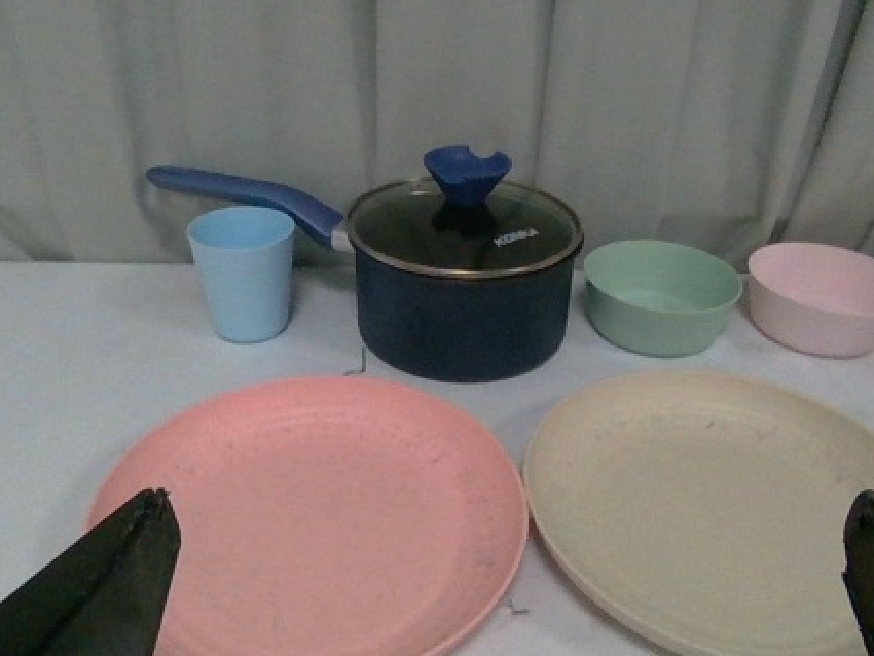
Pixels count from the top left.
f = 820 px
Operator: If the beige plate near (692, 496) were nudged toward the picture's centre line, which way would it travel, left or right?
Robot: left
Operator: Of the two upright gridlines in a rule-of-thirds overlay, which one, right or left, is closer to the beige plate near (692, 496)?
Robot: right
